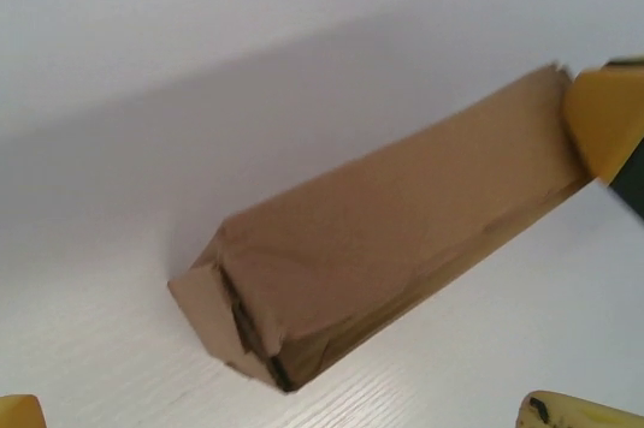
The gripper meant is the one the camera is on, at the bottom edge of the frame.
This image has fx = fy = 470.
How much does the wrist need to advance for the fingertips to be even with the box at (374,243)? Looks like 5.4 centimeters.
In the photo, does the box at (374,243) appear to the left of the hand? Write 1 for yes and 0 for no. 0
